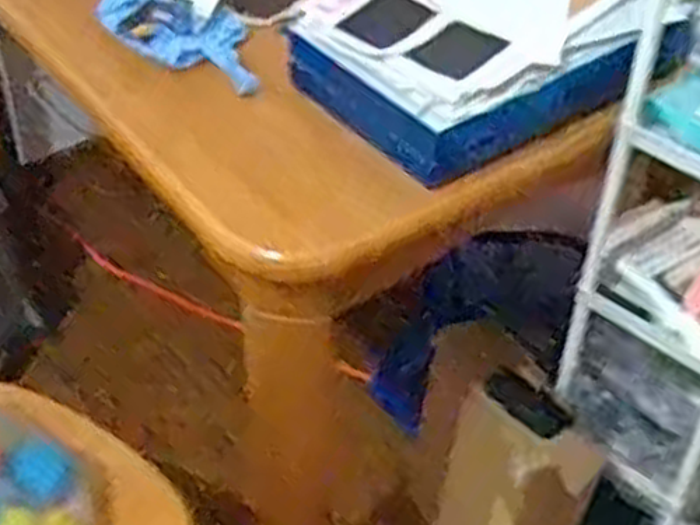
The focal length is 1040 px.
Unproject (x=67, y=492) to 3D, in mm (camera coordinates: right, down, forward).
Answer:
(-298, 243, 1088)

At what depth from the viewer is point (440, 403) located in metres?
1.607

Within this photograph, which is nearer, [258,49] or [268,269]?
[268,269]

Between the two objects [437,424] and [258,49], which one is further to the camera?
[437,424]

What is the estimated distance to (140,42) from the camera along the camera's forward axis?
125.6 cm

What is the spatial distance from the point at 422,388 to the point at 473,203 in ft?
1.773

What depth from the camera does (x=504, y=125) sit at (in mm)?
1090

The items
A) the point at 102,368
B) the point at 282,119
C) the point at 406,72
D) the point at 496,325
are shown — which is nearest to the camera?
the point at 406,72

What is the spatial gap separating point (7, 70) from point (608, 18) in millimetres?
1094

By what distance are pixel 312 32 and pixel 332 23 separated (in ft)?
0.075

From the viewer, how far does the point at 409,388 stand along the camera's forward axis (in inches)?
64.02

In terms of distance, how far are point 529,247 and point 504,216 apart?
0.219 ft

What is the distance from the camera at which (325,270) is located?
1085 millimetres

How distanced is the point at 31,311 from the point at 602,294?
107.0 cm

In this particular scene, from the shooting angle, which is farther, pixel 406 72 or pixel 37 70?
pixel 37 70

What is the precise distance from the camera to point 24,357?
71.21 inches

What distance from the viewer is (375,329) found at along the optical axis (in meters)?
1.615

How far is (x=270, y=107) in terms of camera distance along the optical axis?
4.135ft

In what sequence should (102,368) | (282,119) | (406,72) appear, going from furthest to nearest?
(102,368) > (282,119) > (406,72)

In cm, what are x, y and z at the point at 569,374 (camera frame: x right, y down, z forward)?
(27.4, 14.1, 139.5)

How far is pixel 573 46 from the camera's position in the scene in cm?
111.0

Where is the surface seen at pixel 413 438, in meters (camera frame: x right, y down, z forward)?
(0.093, 0.267, 1.634)

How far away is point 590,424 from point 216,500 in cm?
54.6
